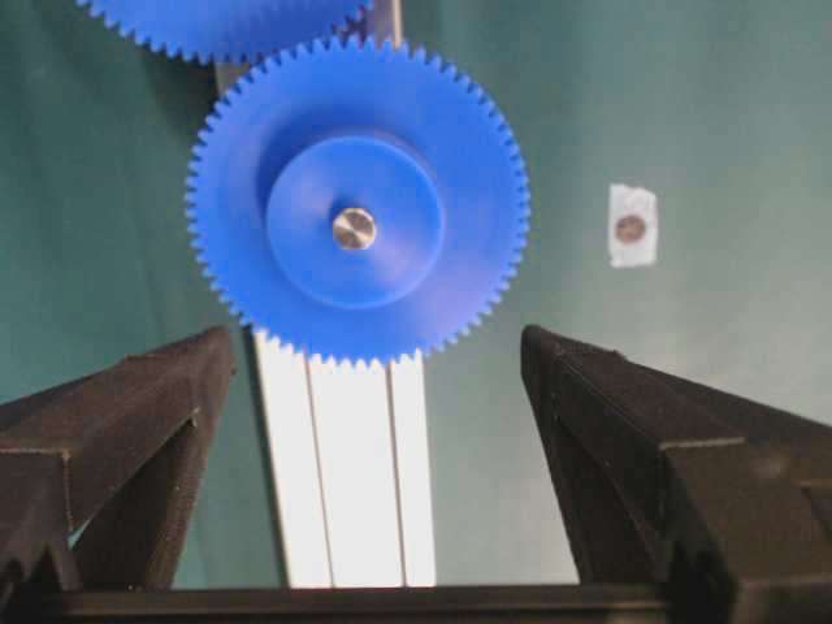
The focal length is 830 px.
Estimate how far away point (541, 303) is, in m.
0.33
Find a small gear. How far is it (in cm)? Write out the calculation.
Pixel: (358, 213)
Opposite edges: (188, 185), (529, 215)
Apparent size = sqrt((529 - 188)^2 + (215 - 185)^2) = 342 px
Physical size: about 10.1 cm
Depth = focal length * physical size / apparent size = 830 * 10.1 / 342 = 24.5 cm
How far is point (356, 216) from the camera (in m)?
0.23
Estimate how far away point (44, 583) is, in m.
0.09
